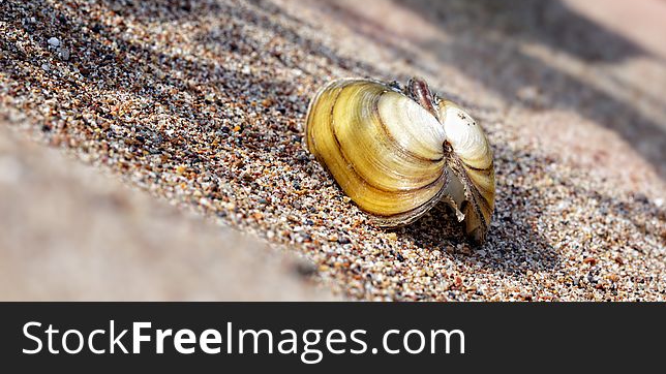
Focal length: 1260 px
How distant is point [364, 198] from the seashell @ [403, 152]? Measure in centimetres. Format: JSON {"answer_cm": 2.0}
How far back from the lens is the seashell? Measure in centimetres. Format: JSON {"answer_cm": 39.3}
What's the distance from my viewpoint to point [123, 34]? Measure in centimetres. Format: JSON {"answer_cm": 42.2}
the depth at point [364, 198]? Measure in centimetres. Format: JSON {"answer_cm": 39.9}
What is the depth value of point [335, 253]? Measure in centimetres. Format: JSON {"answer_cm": 38.4}
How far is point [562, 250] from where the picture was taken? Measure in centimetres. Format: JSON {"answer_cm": 41.8}
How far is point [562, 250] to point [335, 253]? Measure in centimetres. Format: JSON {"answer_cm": 8.0}
